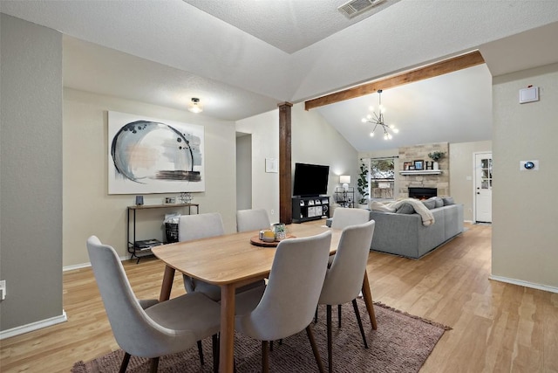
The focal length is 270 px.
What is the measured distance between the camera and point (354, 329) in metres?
2.08

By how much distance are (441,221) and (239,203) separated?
4.40 m

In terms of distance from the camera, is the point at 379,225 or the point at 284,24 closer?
the point at 284,24

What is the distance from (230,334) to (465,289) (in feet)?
8.74

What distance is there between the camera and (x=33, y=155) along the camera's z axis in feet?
6.82

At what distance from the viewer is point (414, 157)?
336 inches

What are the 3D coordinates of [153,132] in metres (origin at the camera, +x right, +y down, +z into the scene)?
(-1.88, -0.81, 4.07)

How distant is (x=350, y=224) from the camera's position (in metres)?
2.60

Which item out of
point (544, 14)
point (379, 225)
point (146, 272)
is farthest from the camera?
point (379, 225)

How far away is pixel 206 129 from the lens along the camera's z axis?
4.75 m

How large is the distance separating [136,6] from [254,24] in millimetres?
995

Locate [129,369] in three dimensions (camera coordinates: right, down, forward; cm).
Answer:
(-90, 110, 164)

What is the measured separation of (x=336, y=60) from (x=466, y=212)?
21.6 feet

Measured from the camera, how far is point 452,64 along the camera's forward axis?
15.4 feet

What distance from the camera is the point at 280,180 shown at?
4379 mm

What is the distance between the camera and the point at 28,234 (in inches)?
81.0

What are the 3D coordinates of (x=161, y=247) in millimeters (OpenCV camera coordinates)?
(-809, 421, 1866)

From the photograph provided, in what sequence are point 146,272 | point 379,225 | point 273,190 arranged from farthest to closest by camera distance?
point 273,190 → point 379,225 → point 146,272

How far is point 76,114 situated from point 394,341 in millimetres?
4225

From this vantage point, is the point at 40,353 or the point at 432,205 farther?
the point at 432,205

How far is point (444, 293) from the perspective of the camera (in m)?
2.71

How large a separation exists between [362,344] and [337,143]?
7.82 metres

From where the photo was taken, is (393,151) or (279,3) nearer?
(279,3)
